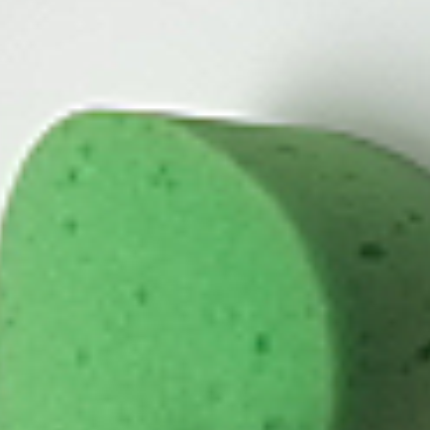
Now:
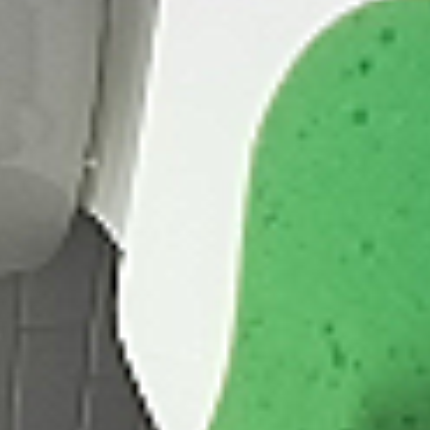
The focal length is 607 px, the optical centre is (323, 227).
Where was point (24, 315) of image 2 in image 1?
out of view
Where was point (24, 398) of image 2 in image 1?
out of view
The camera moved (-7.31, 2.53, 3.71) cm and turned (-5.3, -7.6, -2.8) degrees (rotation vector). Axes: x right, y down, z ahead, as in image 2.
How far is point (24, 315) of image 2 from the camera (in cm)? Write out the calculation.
In image 1: out of view, so can't triangulate
Depth by eye ≈ 63.0 cm
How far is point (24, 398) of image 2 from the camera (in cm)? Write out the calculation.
In image 1: out of view, so can't triangulate
Depth by eye ≈ 66.1 cm
